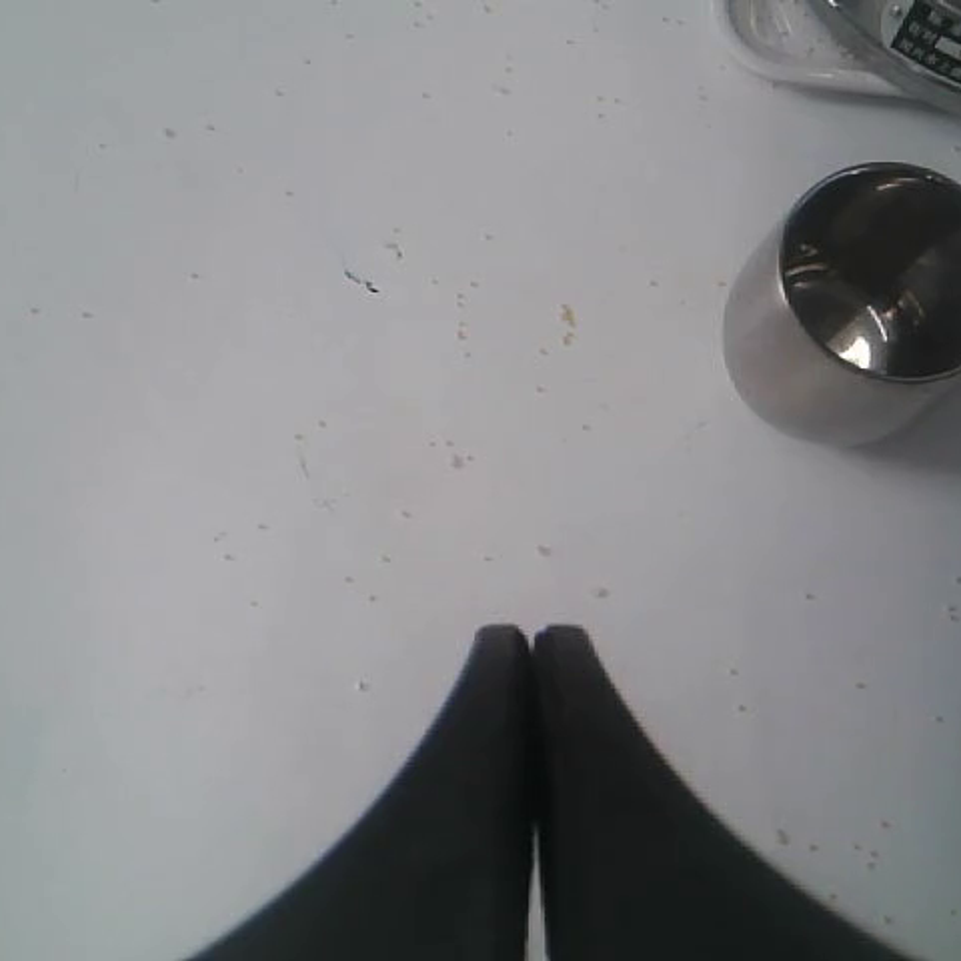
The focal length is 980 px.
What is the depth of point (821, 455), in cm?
33.3
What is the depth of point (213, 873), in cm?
28.9
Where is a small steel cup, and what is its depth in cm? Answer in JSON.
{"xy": [875, 295], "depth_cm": 33.0}
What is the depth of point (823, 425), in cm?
30.2
